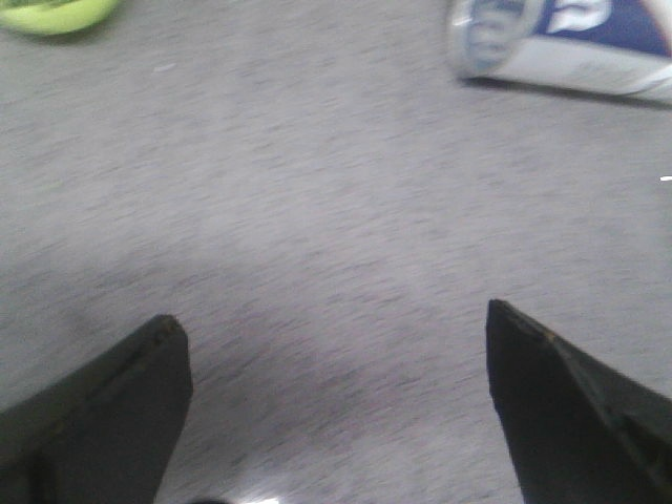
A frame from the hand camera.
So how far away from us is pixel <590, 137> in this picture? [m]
0.356

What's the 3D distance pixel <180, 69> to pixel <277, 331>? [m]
0.144

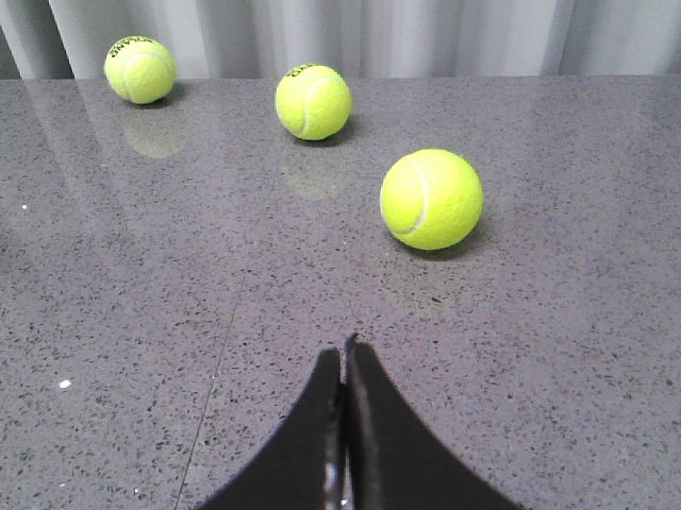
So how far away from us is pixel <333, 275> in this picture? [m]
0.341

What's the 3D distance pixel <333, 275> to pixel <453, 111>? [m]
0.275

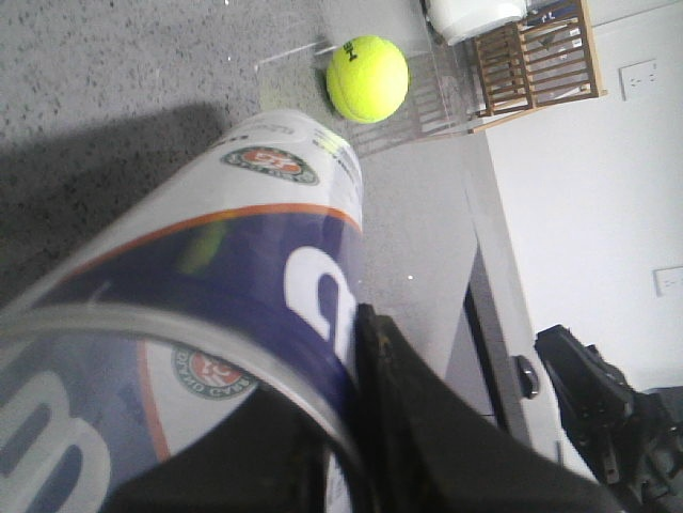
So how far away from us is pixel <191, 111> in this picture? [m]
0.250

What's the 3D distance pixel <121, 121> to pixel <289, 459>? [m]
0.179

